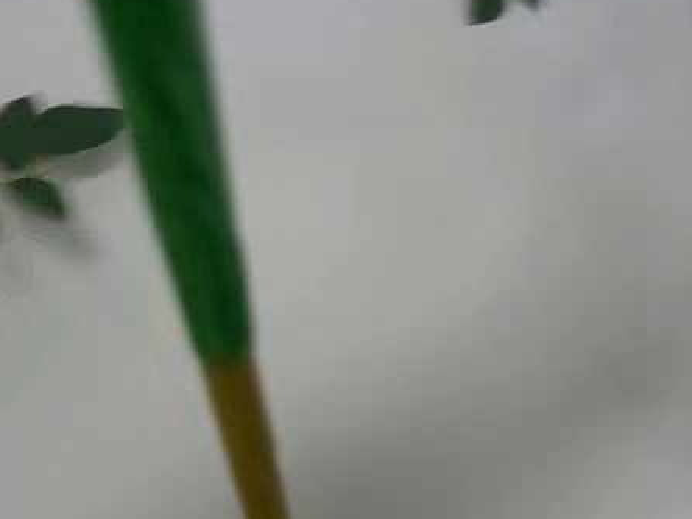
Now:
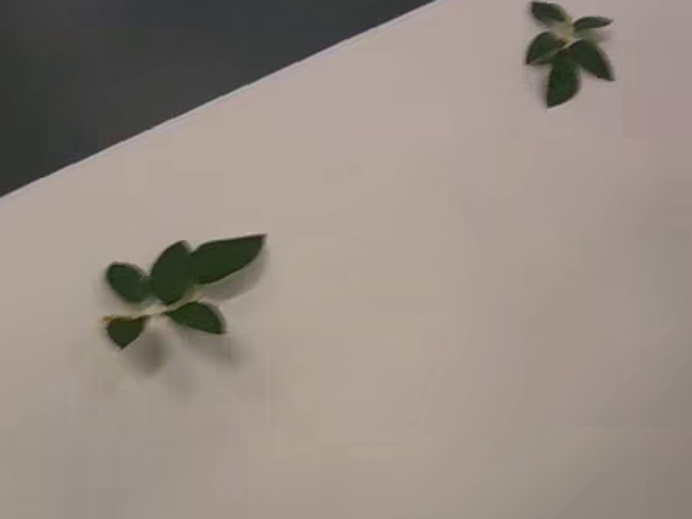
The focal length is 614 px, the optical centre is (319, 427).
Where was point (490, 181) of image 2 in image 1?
[394, 96]
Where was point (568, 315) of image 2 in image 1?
[448, 257]
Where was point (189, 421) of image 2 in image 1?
[18, 317]
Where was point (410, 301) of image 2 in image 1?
[289, 216]
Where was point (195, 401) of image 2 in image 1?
[28, 294]
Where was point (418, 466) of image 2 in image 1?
[271, 396]
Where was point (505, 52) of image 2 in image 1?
out of view
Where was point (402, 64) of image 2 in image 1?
out of view
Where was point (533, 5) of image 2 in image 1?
out of view
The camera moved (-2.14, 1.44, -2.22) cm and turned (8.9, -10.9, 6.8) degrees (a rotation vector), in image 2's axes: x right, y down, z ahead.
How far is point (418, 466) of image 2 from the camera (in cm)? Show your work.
Match in image 1: (271, 396)
Lens distortion: small
Corrected for the turn = (271, 396) rotated by (-8.9, 10.9, -6.8) degrees = (391, 491)
Shift in x = 391 - 418 = -27 px
Pixels from centre = 391 - 319 = 72 px
Depth = (focal length · move right - pixels from centre · move ahead) / shift = (614 · (-2.14) - 72 · (-2.22)) / (-27) = (-1313.96 - (-159.84)) / (-27) = -1154.12 / (-27) = 42.7 cm
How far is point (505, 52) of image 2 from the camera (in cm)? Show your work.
Match in image 1: out of view, so can't triangulate
Depth by eye ≈ 62.4 cm
